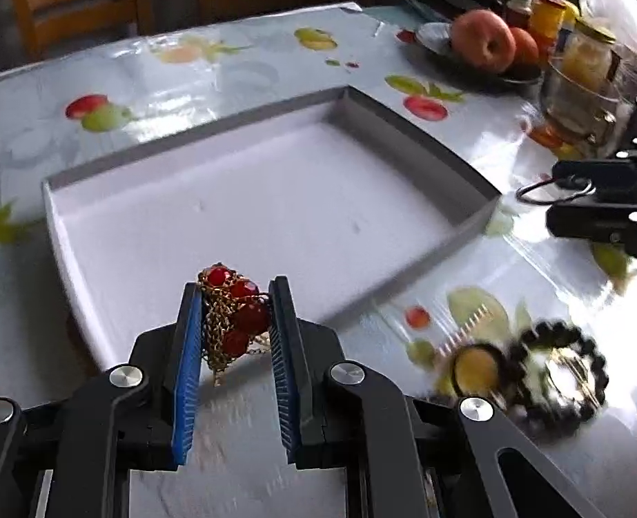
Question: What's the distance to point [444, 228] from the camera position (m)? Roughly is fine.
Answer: 0.33 m

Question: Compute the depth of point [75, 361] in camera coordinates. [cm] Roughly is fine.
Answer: 22 cm

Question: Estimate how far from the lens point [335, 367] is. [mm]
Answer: 87 mm

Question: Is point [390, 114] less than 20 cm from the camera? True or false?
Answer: False

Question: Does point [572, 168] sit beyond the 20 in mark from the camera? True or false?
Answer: False

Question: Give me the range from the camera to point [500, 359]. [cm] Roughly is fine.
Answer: 26 cm

